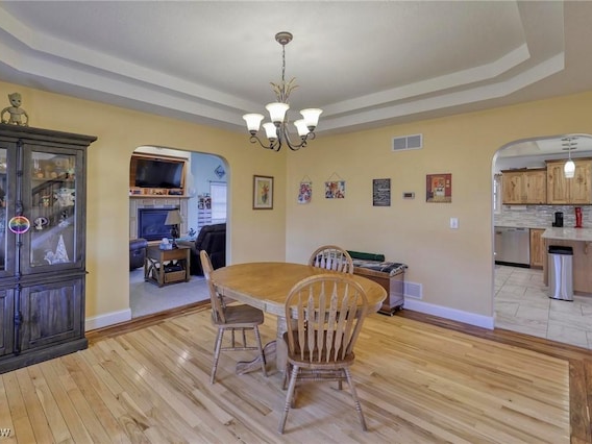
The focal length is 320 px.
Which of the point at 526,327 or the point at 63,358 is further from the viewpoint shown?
the point at 526,327

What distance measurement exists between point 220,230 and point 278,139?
10.2ft

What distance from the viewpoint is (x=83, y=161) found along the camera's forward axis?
9.28 feet

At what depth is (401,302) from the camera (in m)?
4.09

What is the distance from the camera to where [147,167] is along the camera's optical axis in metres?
7.32

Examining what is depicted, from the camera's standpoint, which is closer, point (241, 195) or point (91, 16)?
point (91, 16)

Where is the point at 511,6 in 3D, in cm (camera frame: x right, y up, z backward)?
(137, 137, -207)

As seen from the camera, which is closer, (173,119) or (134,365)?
(134,365)

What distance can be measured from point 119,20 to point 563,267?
6013 millimetres

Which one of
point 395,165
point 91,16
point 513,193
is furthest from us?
point 513,193

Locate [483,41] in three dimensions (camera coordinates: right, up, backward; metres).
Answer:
(1.46, 1.41, -2.53)

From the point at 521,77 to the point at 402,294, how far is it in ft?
8.57

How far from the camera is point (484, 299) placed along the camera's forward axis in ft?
11.9

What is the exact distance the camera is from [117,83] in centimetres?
300

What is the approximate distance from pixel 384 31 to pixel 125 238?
127 inches

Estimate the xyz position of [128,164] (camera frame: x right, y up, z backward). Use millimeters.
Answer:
(-1895, 654, -3527)

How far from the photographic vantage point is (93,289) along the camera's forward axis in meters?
3.30

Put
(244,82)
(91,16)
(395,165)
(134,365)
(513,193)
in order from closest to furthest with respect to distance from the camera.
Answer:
(91,16) → (134,365) → (244,82) → (395,165) → (513,193)

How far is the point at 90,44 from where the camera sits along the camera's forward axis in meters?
2.52

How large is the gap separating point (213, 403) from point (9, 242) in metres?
2.07

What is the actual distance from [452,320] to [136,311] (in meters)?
3.81

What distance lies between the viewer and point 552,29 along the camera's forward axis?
218 cm

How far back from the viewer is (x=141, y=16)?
6.99ft
